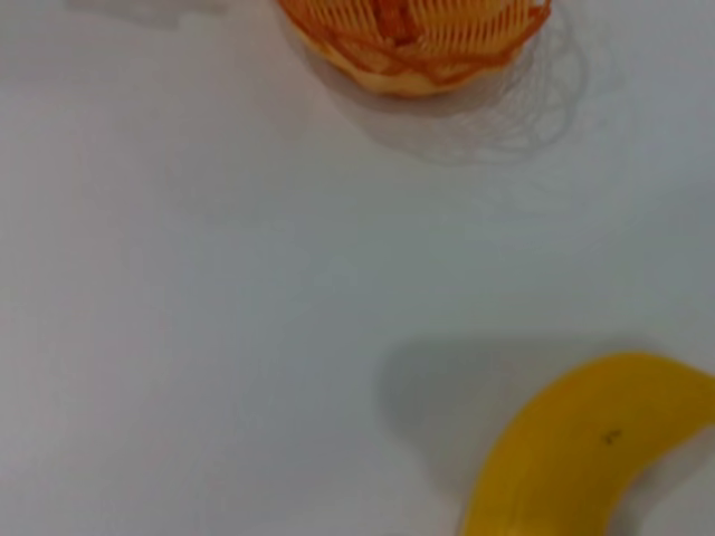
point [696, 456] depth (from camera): 22.1 centimetres
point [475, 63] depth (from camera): 25.3 centimetres
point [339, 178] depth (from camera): 26.7 centimetres
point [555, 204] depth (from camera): 26.4 centimetres
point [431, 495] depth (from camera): 21.3 centimetres
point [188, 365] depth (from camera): 22.9 centimetres
